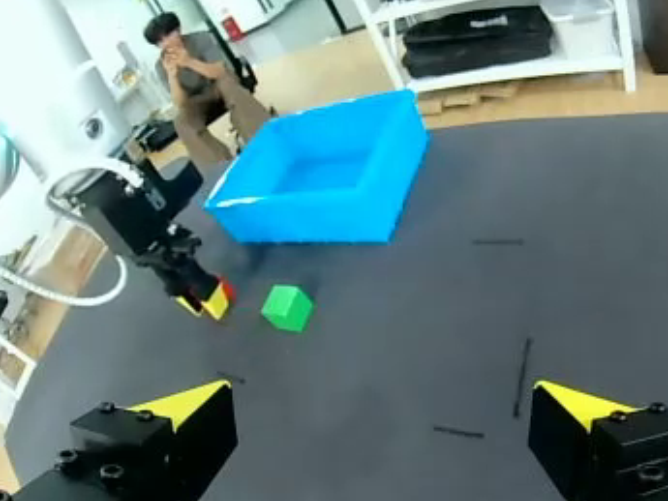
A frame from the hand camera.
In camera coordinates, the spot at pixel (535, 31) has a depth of 143.4 centimetres.
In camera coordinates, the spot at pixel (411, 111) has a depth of 41.3 centimetres.
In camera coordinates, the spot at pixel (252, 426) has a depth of 32.8 centimetres.
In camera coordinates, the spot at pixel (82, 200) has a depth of 29.9 centimetres.
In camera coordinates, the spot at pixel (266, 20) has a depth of 361.8 centimetres.
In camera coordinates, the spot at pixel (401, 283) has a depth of 35.2 centimetres.
